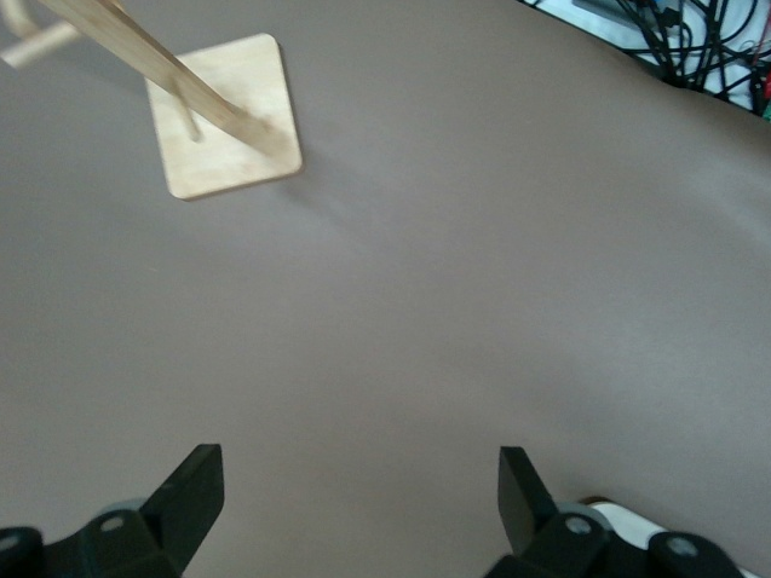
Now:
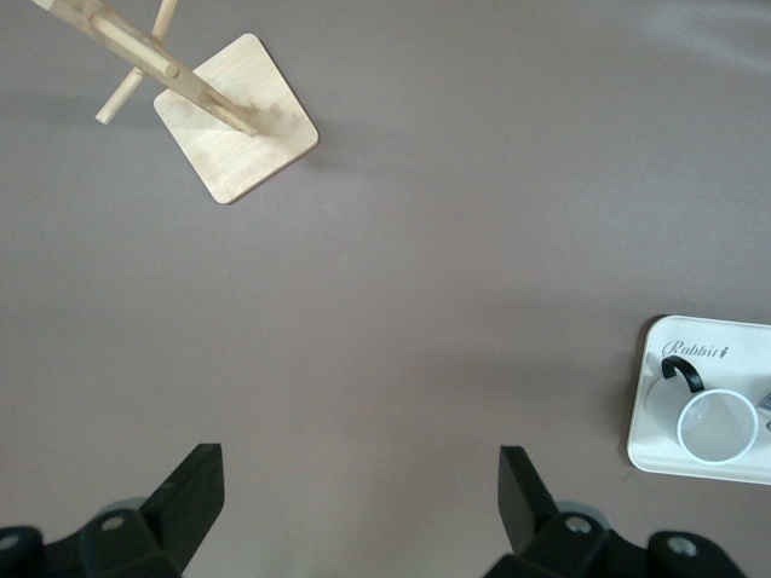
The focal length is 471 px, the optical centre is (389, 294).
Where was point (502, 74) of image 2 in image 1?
[517, 171]
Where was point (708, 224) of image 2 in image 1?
[686, 412]
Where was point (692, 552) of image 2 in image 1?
on the gripper
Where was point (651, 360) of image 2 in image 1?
hidden
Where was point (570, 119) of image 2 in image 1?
[574, 244]
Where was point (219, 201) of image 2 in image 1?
[174, 193]
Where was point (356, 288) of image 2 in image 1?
[281, 337]
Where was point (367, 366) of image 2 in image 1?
[262, 425]
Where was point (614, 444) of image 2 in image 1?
out of view
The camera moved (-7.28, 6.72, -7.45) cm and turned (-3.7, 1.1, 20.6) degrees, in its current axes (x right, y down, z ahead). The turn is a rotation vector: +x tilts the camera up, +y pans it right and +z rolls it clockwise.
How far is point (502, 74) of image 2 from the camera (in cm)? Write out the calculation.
Same point in image 1: (517, 171)
Lens distortion: small
Corrected for the turn = (517, 171) rotated by (3.7, -1.1, -20.6) degrees = (452, 103)
Parallax in x = 452 - 502 = -50 px
Pixels from centre = 452 - 389 = 63 px
Depth = (focal length * move right - pixels from centre * move ahead) / parallax = (471 * (-7.28) - 63 * (-7.45)) / (-50) = (-3428.88 - (-469.35)) / (-50) = -2959.53 / (-50) = 59.2 cm
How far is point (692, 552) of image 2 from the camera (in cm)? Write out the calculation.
Same point in image 1: it moves with the camera, so can't triangulate
Depth ~ 9.2 cm
